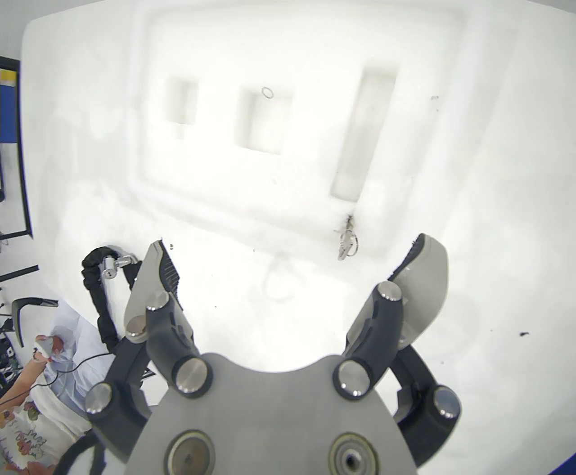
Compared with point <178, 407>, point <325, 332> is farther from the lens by 19.2 cm.
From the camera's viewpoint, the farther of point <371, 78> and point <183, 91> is point <183, 91>.
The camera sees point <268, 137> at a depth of 18.8 cm.
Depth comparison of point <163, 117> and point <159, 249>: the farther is point <163, 117>.
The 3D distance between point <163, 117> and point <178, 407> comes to 25.4 cm.
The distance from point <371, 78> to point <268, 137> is 9.0 cm.
